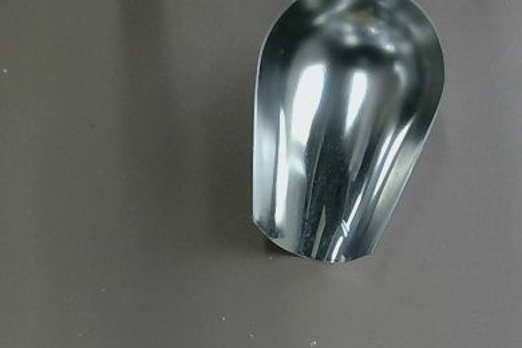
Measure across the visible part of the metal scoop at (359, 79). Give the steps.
Actual size ~ 9.6 cm
Opposite edges: (256, 76), (443, 82)
Size in pixels = sqrt((443 - 256)**2 + (82 - 76)**2) = 187 px
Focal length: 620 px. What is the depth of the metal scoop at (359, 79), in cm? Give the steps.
Distance = focal length * actual size / size in pixels = 620 * 9.6 / 187 = 31.8 cm
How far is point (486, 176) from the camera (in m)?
0.348
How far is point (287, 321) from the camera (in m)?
0.349
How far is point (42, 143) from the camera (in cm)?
36.8
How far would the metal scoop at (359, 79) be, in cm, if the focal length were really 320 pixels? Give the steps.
Distance = focal length * actual size / size in pixels = 320 * 9.6 / 187 = 16.4 cm
